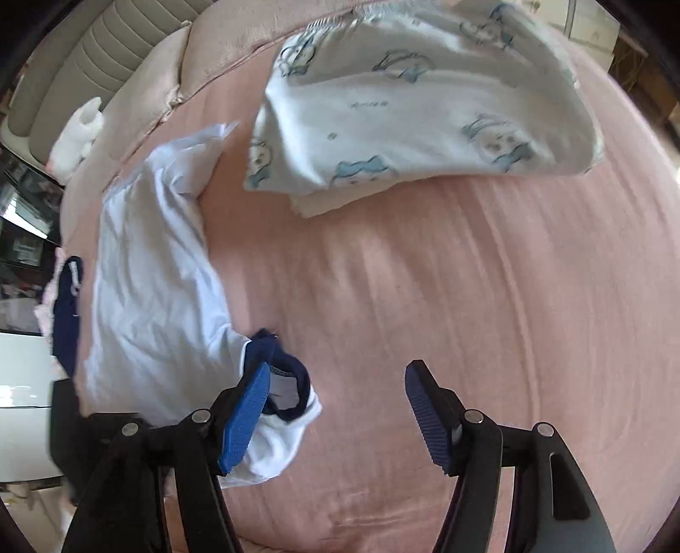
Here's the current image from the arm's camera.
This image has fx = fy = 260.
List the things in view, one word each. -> bed, clothes, pillows, gripper
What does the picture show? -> A black gripper with blue pads is over a pink-covered bed with a folded printed garment and a white garment with navy trim lying on it.
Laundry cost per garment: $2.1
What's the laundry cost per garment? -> $2.1 per garment
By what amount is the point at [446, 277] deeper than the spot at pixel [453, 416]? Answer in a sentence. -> Along the depth axis, the point at [446, 277] lies beyond the spot at pixel [453, 416] by 11.2 cm.
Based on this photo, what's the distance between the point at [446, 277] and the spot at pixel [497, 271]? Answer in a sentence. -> The segment joining the point at [446, 277] and the spot at pixel [497, 271] has a length of 4.2 cm.
